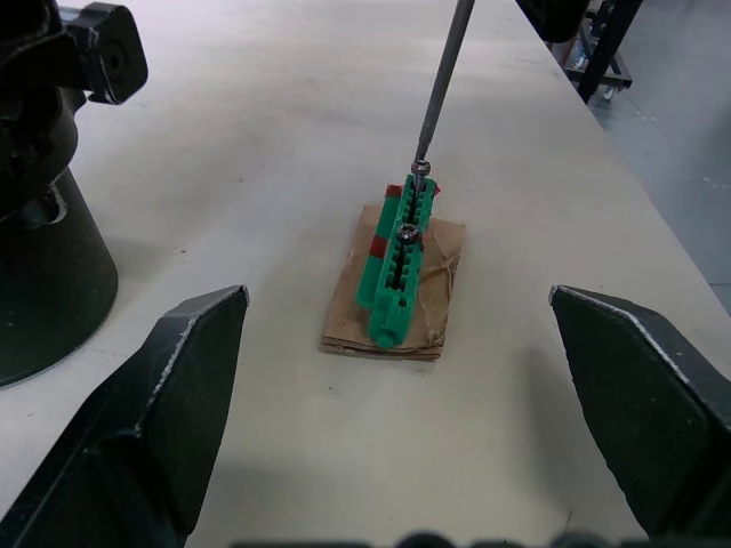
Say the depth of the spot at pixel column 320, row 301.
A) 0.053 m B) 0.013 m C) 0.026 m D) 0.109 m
D

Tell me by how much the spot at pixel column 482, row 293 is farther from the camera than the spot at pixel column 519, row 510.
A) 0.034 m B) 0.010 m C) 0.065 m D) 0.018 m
A

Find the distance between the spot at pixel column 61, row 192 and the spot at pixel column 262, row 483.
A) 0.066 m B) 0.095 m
A

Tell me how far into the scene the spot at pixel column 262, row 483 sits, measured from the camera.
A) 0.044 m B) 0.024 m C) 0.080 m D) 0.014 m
C

